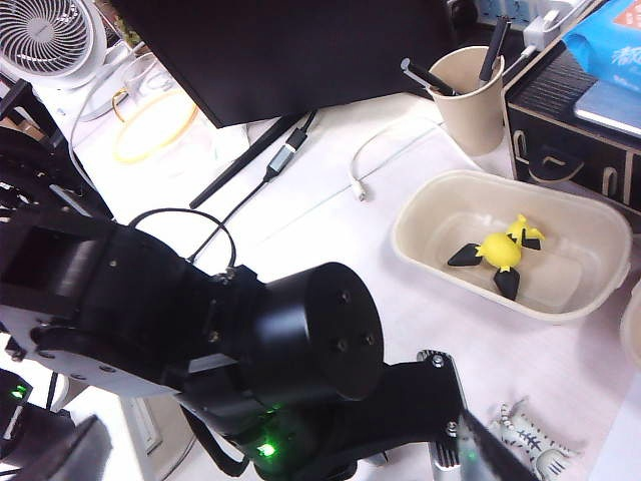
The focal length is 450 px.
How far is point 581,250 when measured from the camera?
39.3 cm

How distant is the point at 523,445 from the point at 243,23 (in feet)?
1.559

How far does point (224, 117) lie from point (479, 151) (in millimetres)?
356

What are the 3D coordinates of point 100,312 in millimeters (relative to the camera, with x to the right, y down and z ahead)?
(-84, 27, 171)

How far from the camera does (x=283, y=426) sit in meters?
0.233

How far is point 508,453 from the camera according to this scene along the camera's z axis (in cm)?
8.4

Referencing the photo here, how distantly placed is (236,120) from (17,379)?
41.0 cm

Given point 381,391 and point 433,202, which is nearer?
point 381,391

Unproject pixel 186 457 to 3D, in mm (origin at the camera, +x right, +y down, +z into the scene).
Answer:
(-412, 645, 1352)

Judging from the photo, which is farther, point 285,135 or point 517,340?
point 285,135

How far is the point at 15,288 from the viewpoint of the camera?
16.5 centimetres

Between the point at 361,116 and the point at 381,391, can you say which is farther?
the point at 361,116

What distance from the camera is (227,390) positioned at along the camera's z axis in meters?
0.204

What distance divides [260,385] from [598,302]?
26.3 centimetres

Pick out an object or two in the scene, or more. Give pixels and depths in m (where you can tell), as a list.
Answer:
- small white fan [45, 38]: 0.854 m
- beige pen cup [473, 95]: 0.430 m
- yellow ring [153, 124]

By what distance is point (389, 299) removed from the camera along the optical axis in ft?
1.470

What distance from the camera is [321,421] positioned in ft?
0.806

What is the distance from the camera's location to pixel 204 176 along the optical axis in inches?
27.71
